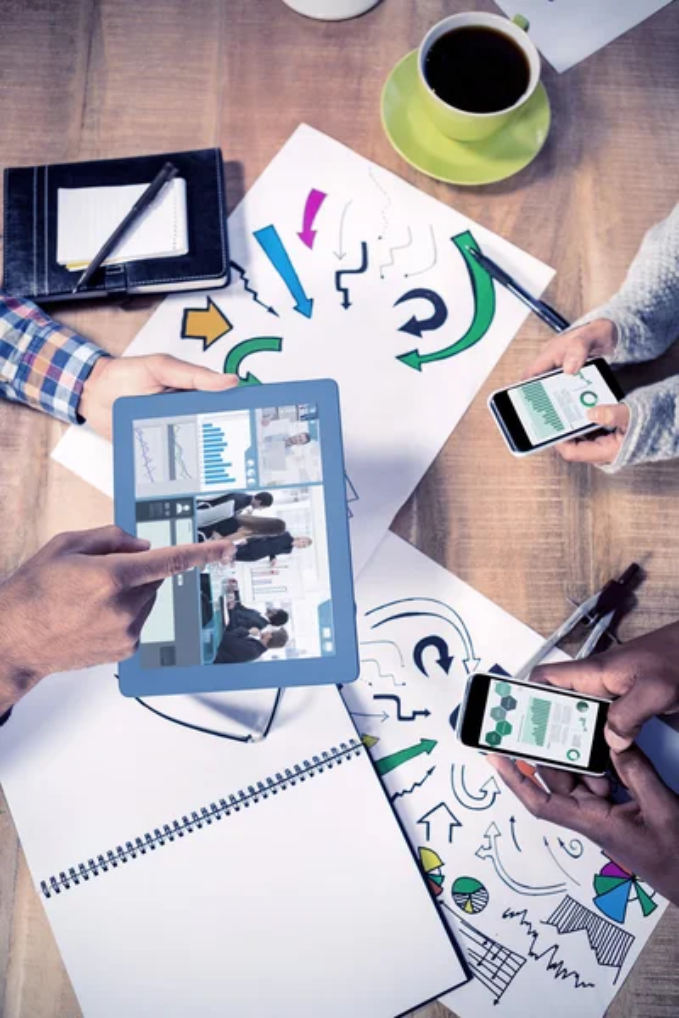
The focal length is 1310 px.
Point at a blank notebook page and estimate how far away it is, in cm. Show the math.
Pixel: (109, 212)
Endpoints: (58, 228), (185, 219)
Apparent size = √((185 − 58)² + (228 − 219)²) = 127 px
Real size ≈ 11.2 cm
Depth = focal length × real size ÷ apparent size = 1310 × 11.2 ÷ 127 = 115.5 cm
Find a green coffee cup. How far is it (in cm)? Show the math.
Pixel: (460, 116)
Endpoints: (450, 136), (501, 17)
Apparent size = √((501 − 450)² + (136 − 17)²) = 129 px
Real size ≈ 11.0 cm
Depth = focal length × real size ÷ apparent size = 1310 × 11.0 ÷ 129 = 111.7 cm
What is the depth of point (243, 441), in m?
1.05
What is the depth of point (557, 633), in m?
1.12
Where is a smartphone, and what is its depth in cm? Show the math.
Pixel: (535, 723)
Endpoints: (462, 704), (606, 743)
Apparent size = √((606 − 462)² + (743 − 704)²) = 149 px
Real size ≈ 12.2 cm
Depth = focal length × real size ÷ apparent size = 1310 × 12.2 ÷ 149 = 107.3 cm
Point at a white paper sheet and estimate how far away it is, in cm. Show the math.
Pixel: (348, 316)
Endpoints: (56, 448), (549, 268)
Apparent size = √((549 − 56)² + (448 − 268)²) = 525 px
Real size ≈ 46.5 cm
Depth = focal length × real size ÷ apparent size = 1310 × 46.5 ÷ 525 = 116.0 cm
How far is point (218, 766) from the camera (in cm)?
110.4
